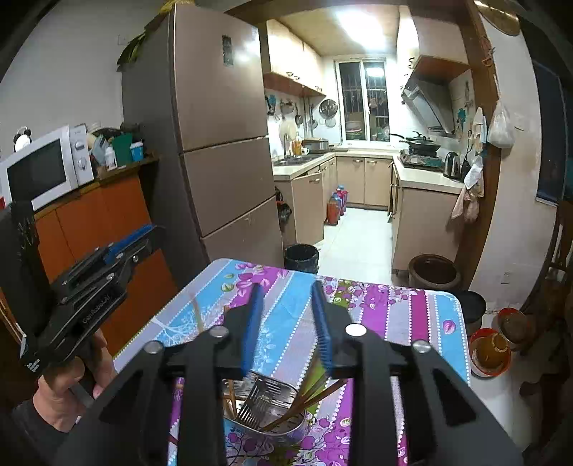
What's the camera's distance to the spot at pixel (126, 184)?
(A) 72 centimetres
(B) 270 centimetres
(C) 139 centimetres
A
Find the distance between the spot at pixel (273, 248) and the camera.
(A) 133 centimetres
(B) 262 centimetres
A
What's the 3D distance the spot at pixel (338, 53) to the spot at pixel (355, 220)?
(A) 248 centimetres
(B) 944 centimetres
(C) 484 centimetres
A
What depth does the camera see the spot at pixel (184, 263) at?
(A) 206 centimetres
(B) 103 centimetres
B
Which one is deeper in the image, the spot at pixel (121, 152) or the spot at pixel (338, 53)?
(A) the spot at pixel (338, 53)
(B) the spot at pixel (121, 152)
A
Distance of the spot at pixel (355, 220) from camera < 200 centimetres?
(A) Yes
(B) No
B
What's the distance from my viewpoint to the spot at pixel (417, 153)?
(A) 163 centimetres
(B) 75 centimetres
A
